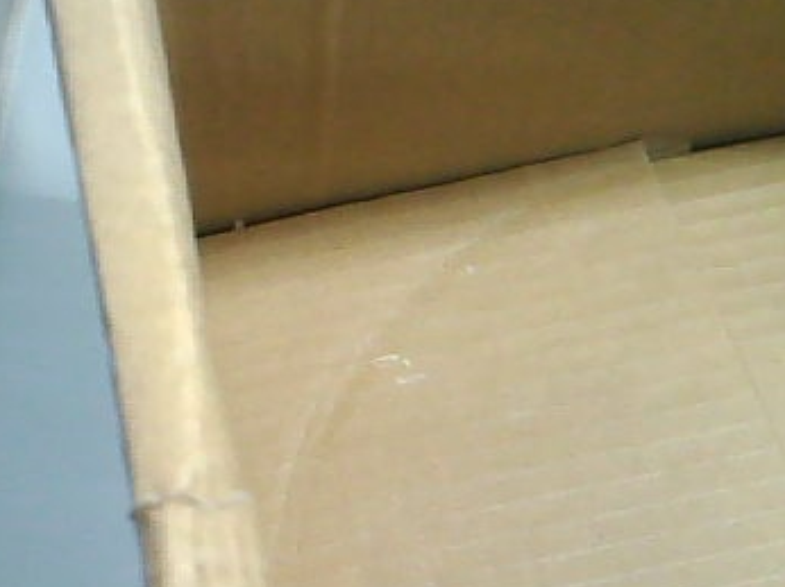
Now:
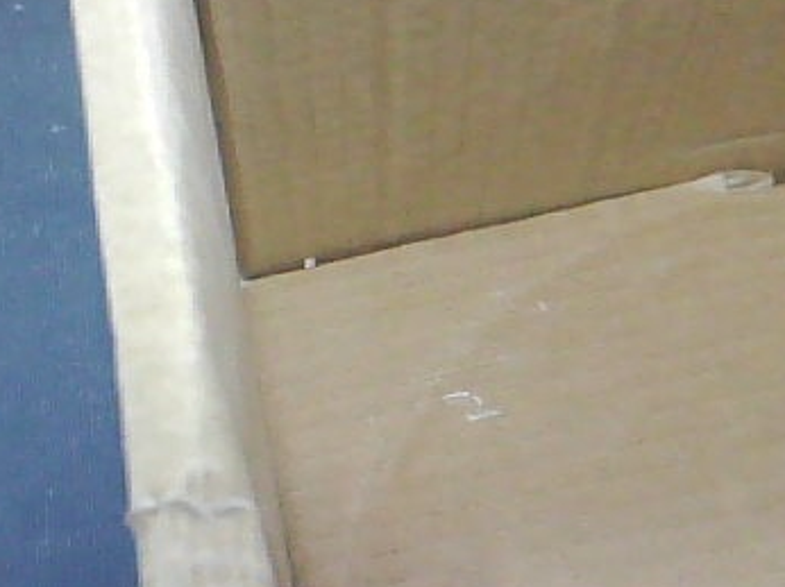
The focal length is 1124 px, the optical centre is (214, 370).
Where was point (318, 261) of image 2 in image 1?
[248, 223]
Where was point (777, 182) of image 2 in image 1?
[693, 148]
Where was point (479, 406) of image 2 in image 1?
[408, 369]
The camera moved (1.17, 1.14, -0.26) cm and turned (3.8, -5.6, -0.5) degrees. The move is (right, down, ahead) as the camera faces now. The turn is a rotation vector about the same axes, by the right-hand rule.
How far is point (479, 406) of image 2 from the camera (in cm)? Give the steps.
In image 1: (408, 369)
Lens distortion: small
Corrected for the turn = (408, 369) rotated by (-3.8, 5.6, 0.5) degrees = (524, 447)
Shift in x = 524 - 479 = 45 px
Pixels from centre = 524 - 214 = 310 px
Depth = (focal length * move right - pixels from centre * move ahead) / shift = (1124 * 1.17 - 310 * (-0.26)) / 45 = (1315.08 - (-80.6)) / 45 = 1395.68 / 45 = 31.0 cm
